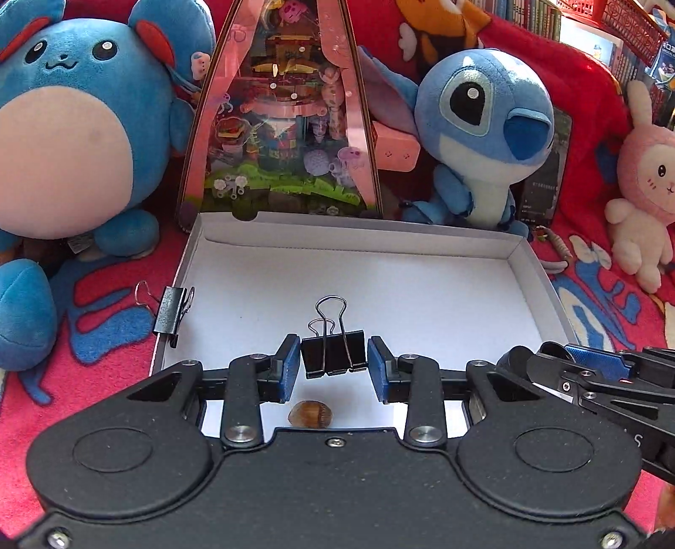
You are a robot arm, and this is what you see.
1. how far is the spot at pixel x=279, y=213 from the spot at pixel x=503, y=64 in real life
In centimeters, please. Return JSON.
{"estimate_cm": 21.7}
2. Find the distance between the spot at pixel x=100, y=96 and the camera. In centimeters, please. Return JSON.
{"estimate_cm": 13.5}
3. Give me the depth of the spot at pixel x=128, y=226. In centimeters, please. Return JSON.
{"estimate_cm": 21.3}
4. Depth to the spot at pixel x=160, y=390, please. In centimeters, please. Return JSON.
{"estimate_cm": 8.1}
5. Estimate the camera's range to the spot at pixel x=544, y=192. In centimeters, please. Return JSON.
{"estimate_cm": 33.4}
